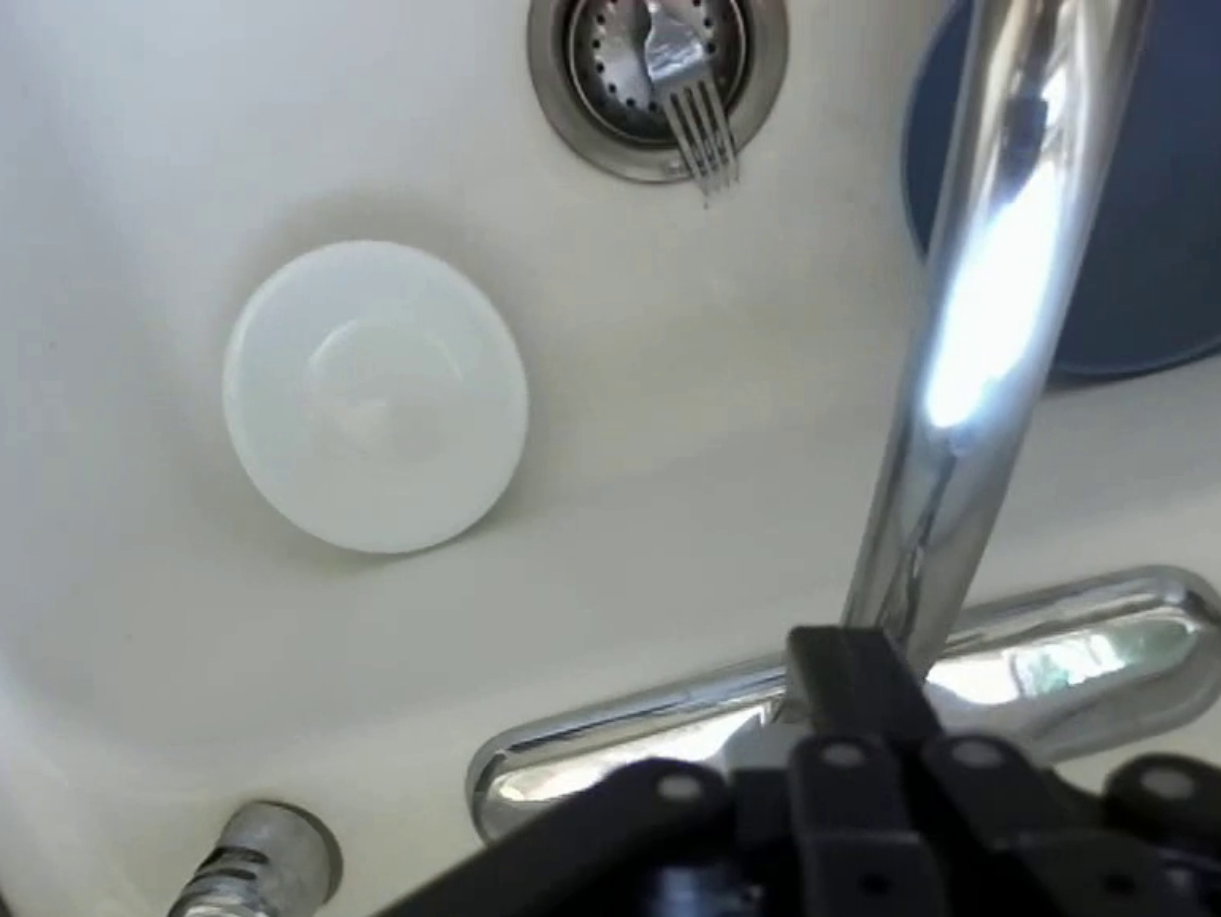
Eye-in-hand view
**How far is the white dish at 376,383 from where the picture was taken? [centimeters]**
52.0 centimeters

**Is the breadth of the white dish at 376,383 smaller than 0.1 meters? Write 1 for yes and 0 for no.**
0

